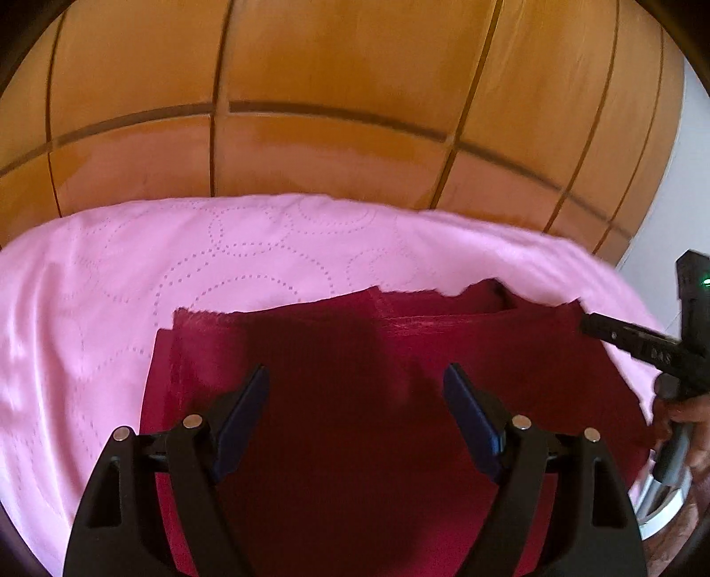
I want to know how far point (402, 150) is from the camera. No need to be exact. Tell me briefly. 381 mm from the camera.
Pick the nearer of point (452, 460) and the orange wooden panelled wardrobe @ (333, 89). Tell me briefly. It's point (452, 460).
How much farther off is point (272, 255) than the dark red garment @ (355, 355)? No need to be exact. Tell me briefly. It's 74 mm farther away.
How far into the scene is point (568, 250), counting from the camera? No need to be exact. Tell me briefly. Approximately 534 mm.
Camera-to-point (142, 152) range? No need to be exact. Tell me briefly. Maybe 266 mm.
